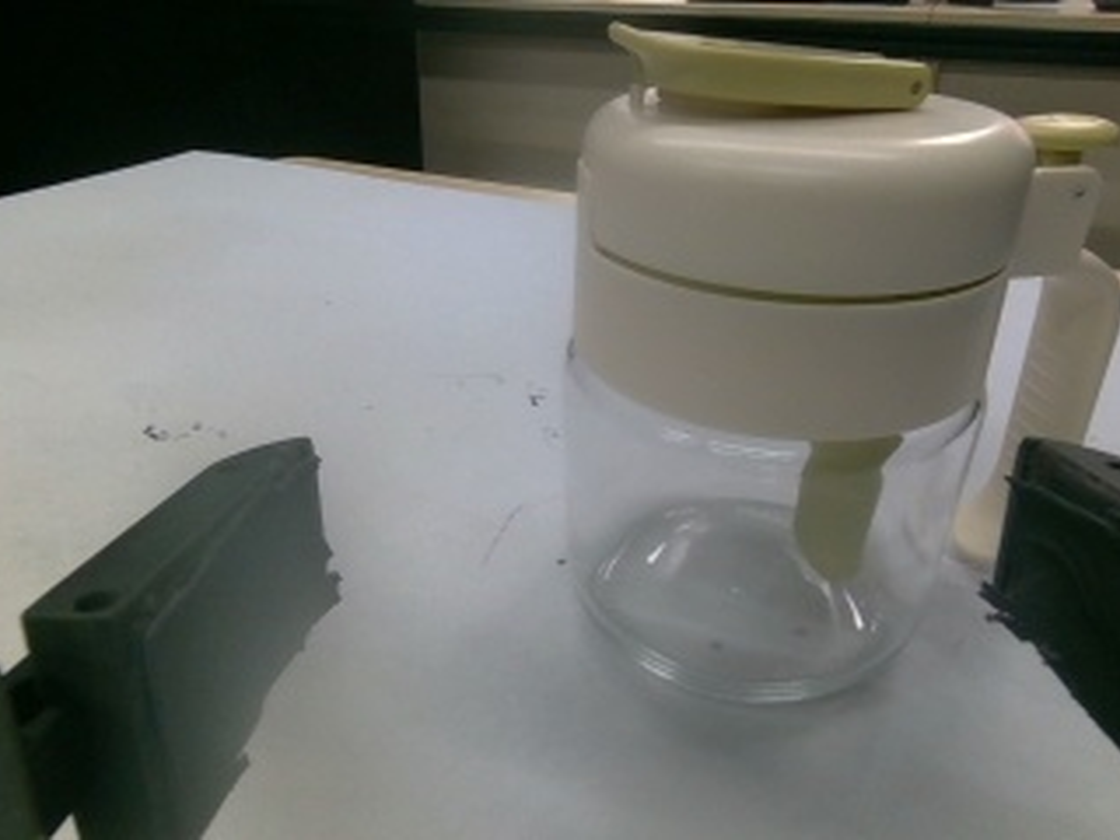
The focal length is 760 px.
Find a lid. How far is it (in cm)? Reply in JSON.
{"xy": [789, 180], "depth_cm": 10.9}
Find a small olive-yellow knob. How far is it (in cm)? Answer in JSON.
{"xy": [1069, 134], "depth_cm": 13.7}
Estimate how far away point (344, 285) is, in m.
0.371
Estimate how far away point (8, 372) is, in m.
0.291
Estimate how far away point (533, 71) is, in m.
1.300
